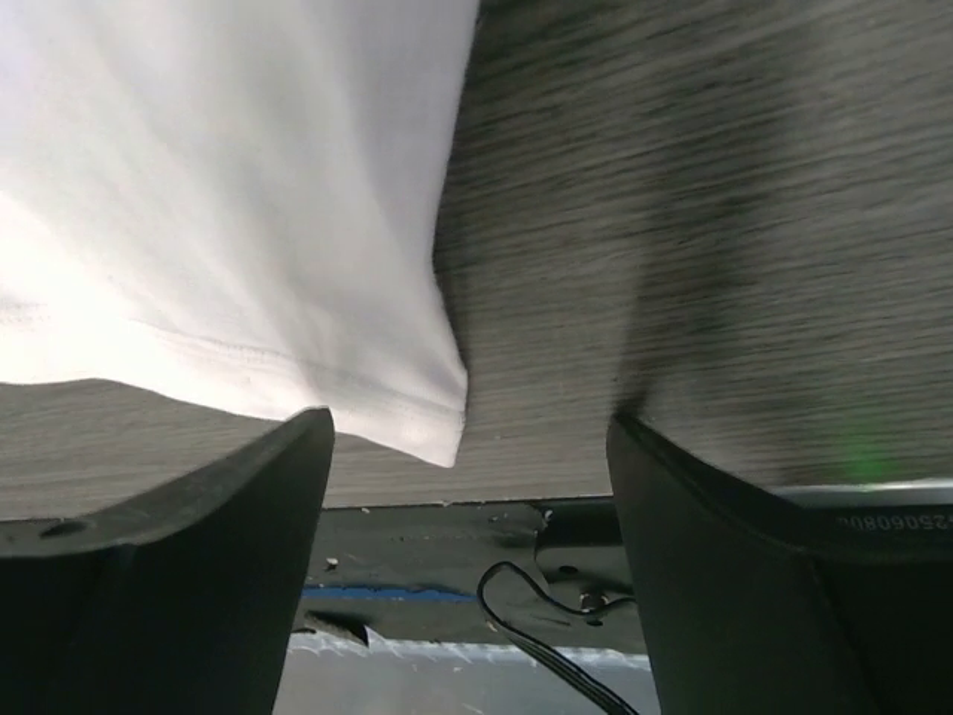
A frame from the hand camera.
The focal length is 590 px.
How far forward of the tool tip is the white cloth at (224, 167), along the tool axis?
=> Something like 2.1 centimetres.
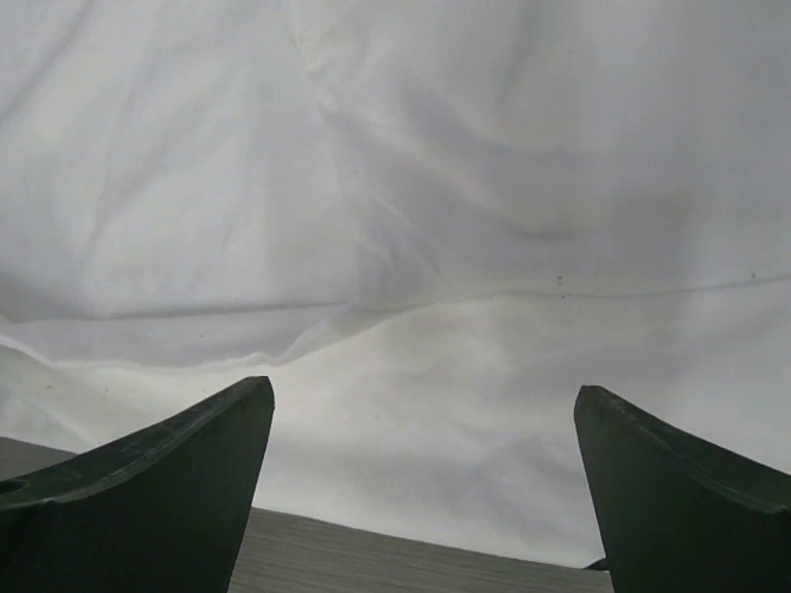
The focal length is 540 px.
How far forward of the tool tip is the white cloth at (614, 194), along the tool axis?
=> Something like 6.0 centimetres.
